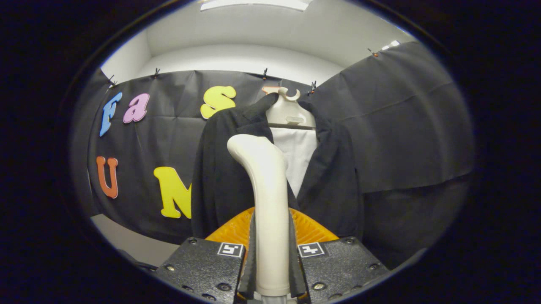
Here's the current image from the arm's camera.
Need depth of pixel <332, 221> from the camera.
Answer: approximately 26.1 centimeters
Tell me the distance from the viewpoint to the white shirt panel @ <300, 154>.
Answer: approximately 29.0 centimeters
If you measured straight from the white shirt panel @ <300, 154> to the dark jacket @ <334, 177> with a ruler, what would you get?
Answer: approximately 10.3 centimeters
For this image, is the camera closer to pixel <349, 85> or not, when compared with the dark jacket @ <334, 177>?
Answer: no
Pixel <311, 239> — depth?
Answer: approximately 7.7 centimeters
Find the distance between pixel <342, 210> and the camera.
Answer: approximately 27.7 centimeters
